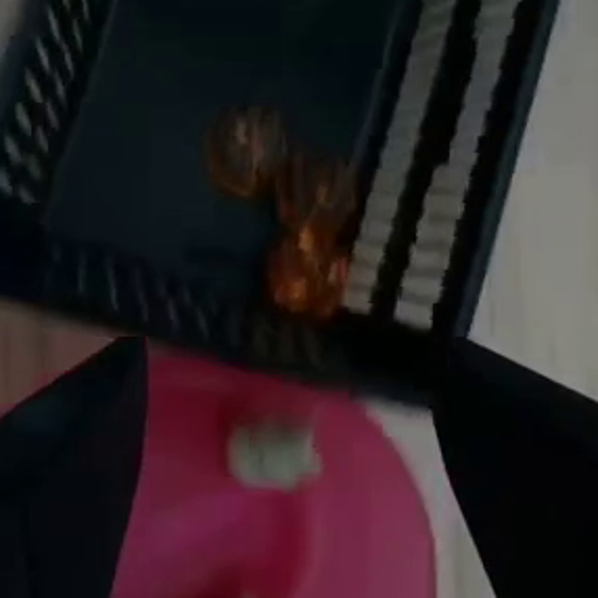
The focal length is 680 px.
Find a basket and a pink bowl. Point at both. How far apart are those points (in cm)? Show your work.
Basket: at (333, 1), depth ≈ 19.8 cm
Pink bowl: at (320, 548), depth ≈ 19.6 cm
Difference across the image ≈ 15.9 cm
Depth difference = 19.8 - 19.6 = 0.2 cm
Distance = sqrt(difference across the image^2 + depth difference^2) = sqrt(15.9^2 + 0.2^2) = 15.9 cm
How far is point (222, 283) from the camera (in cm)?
19.0
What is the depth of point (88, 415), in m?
0.08
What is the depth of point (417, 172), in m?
0.18
